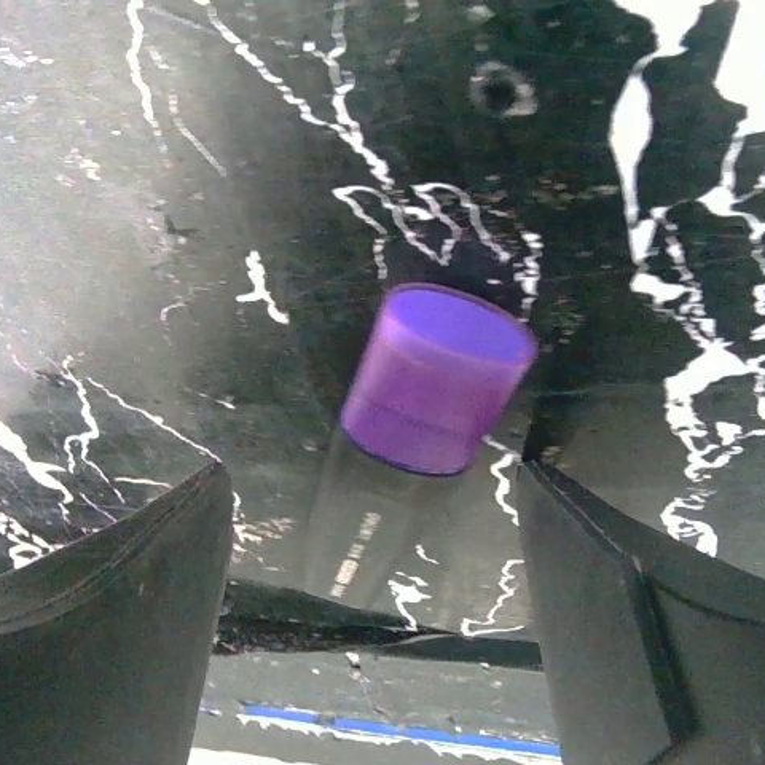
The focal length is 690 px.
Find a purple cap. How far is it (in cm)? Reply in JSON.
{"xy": [448, 357], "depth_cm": 11.8}
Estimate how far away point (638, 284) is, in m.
0.11
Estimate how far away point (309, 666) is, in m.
0.26
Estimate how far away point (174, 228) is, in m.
0.12
